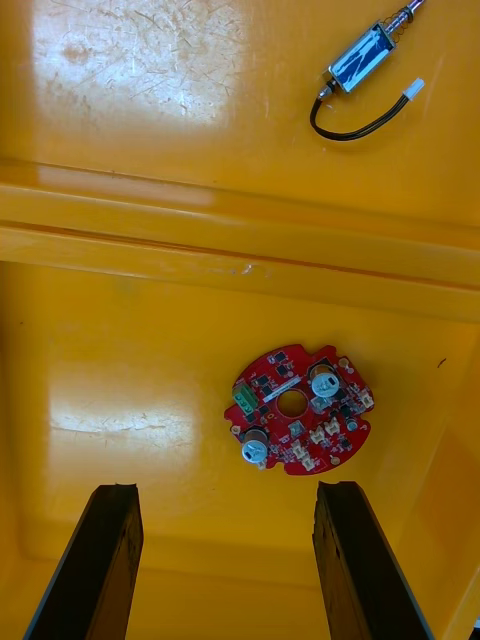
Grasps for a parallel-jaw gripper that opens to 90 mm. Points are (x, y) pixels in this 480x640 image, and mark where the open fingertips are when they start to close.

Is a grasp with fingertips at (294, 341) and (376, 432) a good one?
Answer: Yes

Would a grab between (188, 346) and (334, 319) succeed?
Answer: No

